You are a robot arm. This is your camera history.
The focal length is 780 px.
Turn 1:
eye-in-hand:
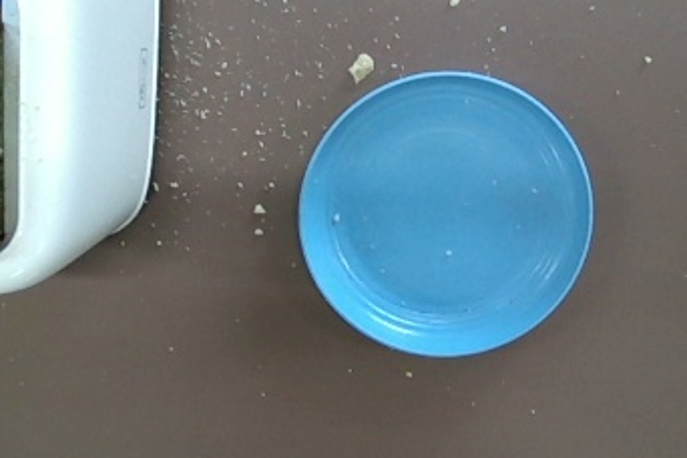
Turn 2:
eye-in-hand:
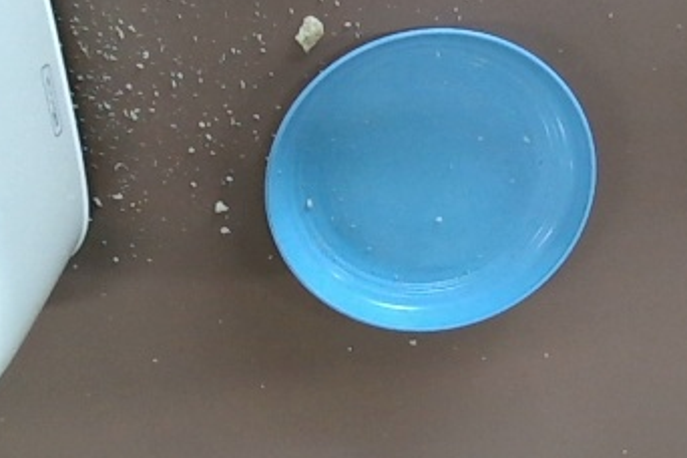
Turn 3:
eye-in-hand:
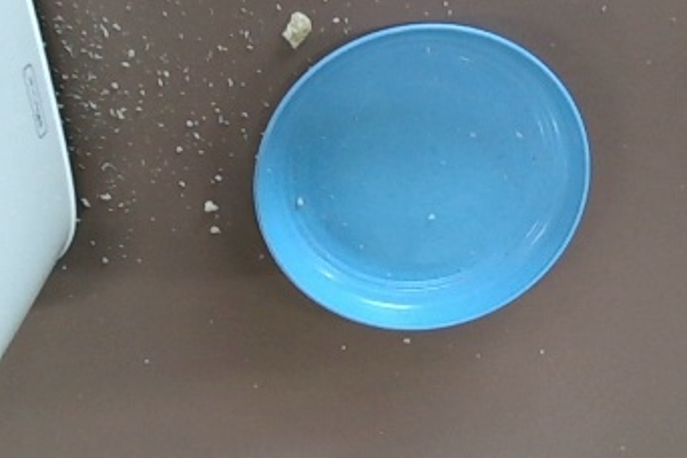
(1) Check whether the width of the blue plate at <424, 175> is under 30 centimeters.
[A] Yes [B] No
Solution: [A] Yes
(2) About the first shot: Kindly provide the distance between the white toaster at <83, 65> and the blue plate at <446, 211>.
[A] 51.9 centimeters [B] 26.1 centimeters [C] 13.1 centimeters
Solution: [B] 26.1 centimeters
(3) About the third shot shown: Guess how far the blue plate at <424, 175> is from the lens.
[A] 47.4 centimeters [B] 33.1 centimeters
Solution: [A] 47.4 centimeters
